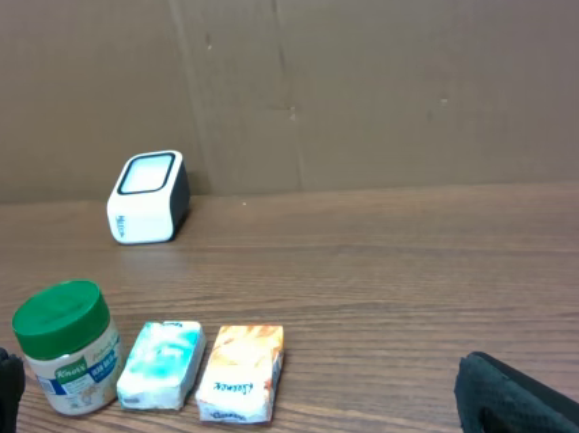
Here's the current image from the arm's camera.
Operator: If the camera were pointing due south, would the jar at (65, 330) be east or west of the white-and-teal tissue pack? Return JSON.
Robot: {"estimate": "east"}
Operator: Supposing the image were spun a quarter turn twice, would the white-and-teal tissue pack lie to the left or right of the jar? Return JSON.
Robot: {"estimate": "left"}
